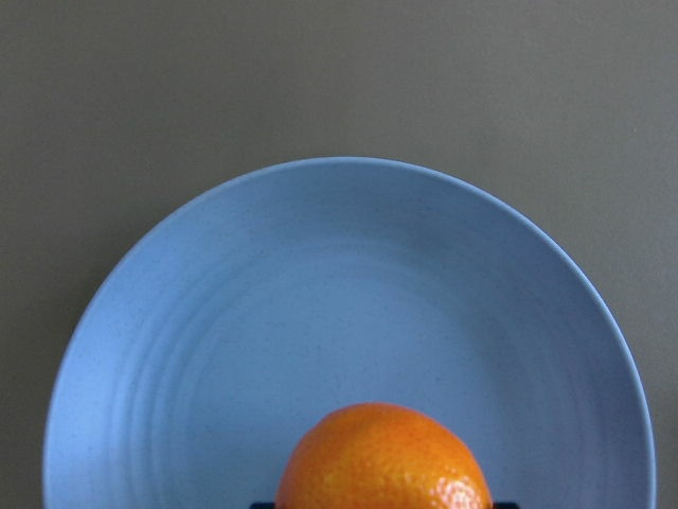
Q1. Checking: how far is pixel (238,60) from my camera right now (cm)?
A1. I'd estimate 23.7cm.

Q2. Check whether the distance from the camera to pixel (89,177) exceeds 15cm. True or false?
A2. true

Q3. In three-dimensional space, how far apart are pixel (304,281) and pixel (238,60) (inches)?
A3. About 4.4in apart.

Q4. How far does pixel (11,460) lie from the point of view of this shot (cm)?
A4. It's about 21.6cm away.

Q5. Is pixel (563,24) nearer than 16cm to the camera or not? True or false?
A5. false

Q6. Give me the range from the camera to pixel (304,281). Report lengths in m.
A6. It's 0.214m away.

